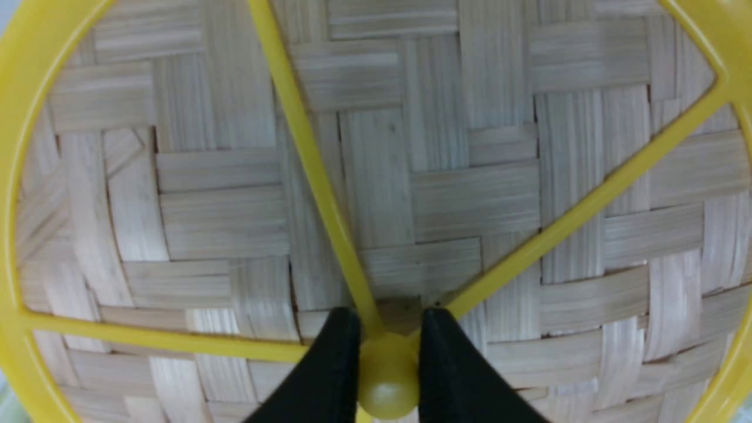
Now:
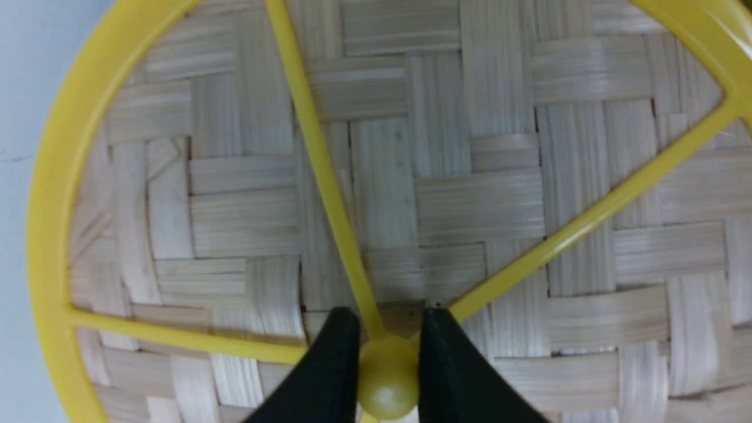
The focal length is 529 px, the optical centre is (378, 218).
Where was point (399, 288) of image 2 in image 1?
moved
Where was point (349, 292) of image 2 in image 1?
moved
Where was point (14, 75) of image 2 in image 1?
out of view
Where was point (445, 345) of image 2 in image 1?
on the gripper
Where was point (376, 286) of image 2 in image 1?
moved
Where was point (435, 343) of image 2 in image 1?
on the gripper
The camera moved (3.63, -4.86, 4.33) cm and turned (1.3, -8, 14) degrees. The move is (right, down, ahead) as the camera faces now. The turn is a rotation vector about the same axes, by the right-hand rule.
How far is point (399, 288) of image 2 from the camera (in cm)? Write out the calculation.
Same point in image 1: it moved, so can't triangulate
Depth ≈ 12.2 cm
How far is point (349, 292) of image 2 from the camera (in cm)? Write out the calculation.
Same point in image 1: it moved, so can't triangulate
Depth ≈ 12.3 cm
